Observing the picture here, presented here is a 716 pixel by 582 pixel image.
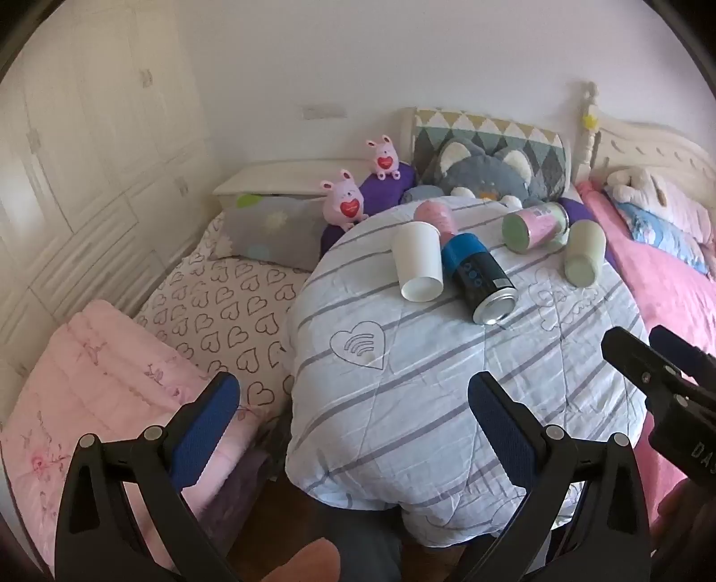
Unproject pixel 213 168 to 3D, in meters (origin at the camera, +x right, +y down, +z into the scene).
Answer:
(-1.001, -0.914, 1.655)

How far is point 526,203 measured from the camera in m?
0.802

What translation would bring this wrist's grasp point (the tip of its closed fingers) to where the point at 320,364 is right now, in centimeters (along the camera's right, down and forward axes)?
(-3.5, 4.2, 16.6)

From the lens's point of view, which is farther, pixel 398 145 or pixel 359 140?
pixel 359 140

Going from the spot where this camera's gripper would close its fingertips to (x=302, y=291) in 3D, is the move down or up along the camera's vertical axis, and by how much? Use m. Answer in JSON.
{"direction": "up", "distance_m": 0.040}

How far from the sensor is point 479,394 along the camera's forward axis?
9.4 centimetres

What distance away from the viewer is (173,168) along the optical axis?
1.359 meters

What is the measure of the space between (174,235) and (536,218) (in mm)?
1898

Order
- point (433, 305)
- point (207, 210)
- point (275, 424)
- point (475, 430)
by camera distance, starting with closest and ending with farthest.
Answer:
point (475, 430) < point (433, 305) < point (275, 424) < point (207, 210)

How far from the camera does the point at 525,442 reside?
0.199ft

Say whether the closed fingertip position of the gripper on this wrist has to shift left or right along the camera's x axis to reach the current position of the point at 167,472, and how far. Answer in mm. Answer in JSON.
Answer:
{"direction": "left", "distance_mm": 50}

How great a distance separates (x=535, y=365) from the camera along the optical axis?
10.08 inches

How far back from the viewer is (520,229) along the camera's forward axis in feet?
1.192

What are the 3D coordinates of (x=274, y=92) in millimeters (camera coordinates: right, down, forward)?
(-440, -1136, 1201)

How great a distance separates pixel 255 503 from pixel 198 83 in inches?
91.79

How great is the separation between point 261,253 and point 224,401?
109.9 cm

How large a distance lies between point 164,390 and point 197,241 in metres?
1.487

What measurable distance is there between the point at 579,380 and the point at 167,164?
2.014 meters

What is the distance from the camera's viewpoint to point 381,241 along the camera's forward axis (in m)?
0.433

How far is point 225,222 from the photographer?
1.199 m

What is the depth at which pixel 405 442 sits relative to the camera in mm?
226

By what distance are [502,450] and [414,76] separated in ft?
4.437

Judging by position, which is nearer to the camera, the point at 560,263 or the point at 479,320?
the point at 479,320

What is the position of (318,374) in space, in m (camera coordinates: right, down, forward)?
(-0.036, 0.087, 0.290)

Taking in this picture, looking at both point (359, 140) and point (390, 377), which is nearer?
point (390, 377)

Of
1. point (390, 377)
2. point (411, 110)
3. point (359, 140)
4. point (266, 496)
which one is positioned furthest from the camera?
point (359, 140)

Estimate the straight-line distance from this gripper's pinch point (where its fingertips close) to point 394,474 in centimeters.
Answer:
15.6
